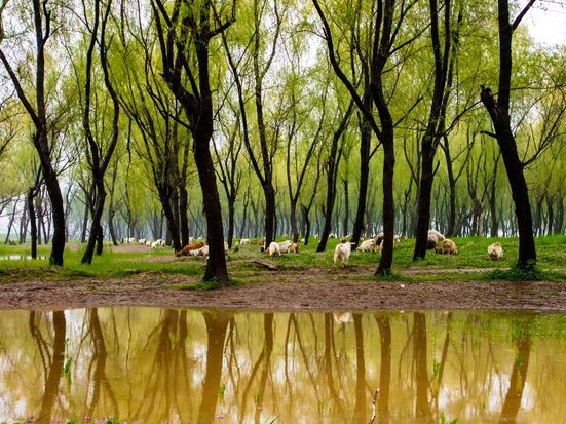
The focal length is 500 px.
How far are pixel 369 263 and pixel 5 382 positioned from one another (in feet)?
41.3

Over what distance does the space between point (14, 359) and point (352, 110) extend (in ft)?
59.5

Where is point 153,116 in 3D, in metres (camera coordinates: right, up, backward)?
(-6.31, 4.65, -24.59)

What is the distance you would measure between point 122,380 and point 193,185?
135 feet

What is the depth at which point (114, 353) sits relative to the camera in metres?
6.09

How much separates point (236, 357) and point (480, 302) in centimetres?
564

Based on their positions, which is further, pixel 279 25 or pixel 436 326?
pixel 279 25

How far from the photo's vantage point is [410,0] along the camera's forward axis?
1634 centimetres

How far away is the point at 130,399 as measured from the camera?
4415 millimetres

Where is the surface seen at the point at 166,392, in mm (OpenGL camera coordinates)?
(-1073, -1672, -4609)

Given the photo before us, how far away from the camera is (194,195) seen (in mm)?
55038

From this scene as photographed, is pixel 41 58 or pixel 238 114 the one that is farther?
pixel 238 114

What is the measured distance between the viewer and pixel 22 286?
11.5 metres

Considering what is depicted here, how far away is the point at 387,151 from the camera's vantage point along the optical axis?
12.8 meters

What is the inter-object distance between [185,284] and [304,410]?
26.4 ft

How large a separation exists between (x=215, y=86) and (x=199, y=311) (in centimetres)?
1618

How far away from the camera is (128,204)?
3661 centimetres

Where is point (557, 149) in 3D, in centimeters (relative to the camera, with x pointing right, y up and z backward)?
(1848, 421, -3378)

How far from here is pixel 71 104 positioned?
21.3 metres

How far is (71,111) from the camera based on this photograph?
22805 millimetres

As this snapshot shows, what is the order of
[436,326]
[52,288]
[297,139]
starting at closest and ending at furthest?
[436,326] → [52,288] → [297,139]

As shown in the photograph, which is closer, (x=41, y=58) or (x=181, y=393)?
(x=181, y=393)

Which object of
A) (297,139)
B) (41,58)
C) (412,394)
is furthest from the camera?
(297,139)
